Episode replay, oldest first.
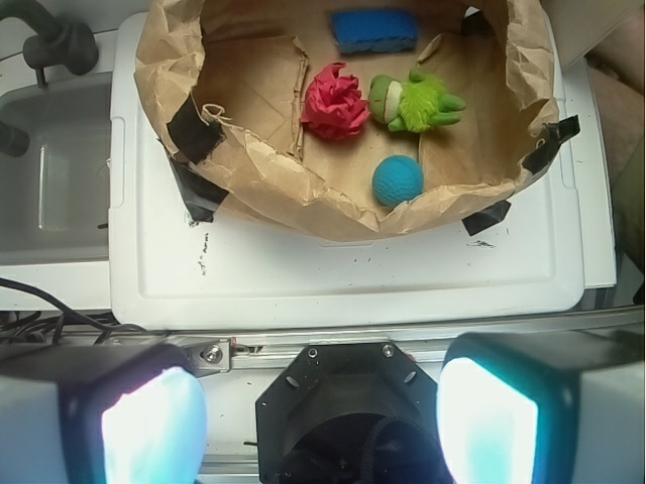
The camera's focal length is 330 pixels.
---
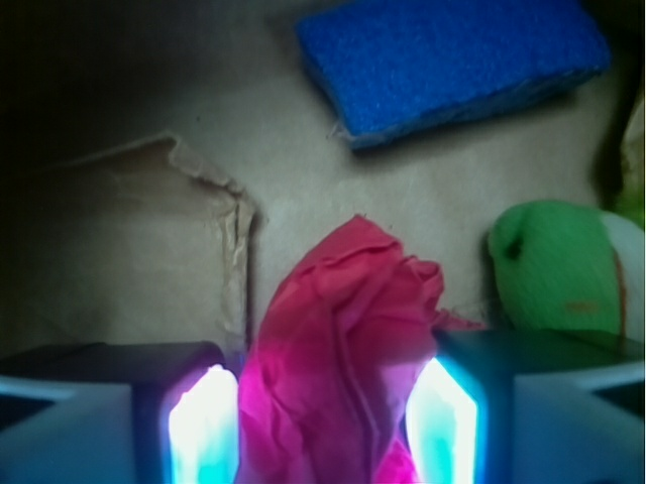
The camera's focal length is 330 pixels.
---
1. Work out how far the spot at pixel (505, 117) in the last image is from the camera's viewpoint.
It's roughly 8.8 cm from the lens.
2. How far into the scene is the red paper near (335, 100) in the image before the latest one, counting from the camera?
The depth is 24.5 cm.
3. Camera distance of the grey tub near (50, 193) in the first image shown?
It's roughly 36.7 cm from the lens.
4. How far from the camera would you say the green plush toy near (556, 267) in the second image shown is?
It's roughly 6.5 cm from the lens.
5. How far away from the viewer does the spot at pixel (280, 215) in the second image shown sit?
Maybe 8.5 cm.
